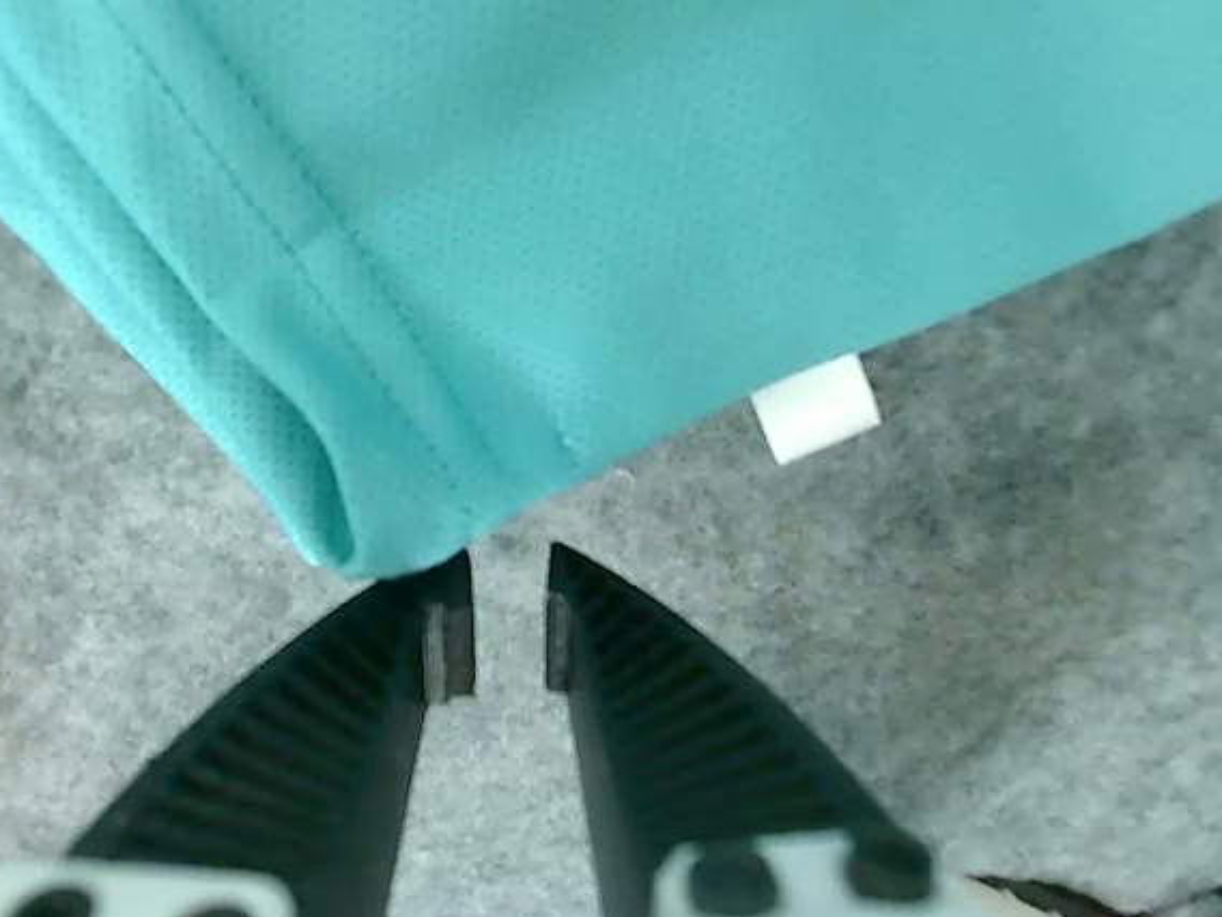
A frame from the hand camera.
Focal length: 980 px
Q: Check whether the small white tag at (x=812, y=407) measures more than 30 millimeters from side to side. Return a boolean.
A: False
